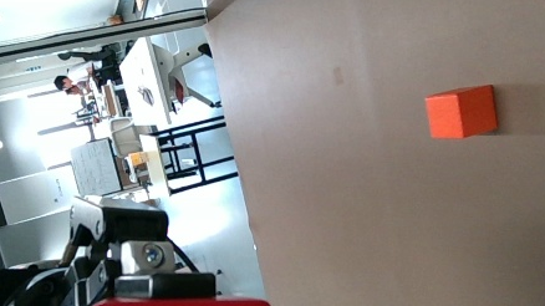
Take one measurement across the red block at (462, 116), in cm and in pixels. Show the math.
Actual size ≈ 5.2 cm
Edge pixels: (458, 88), (465, 135)
Apparent size = √((465 − 458)² + (135 − 88)²) = 48 px
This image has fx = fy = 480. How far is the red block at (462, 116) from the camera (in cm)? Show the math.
Depth = focal length × actual size ÷ apparent size = 480 × 5.2 ÷ 48 = 52.0 cm
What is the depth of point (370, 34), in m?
0.711
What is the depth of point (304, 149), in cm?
102.8
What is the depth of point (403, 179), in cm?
72.3
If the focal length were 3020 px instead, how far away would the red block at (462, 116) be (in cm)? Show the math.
Depth = focal length × actual size ÷ apparent size = 3020 × 5.2 ÷ 48 = 327.2 cm
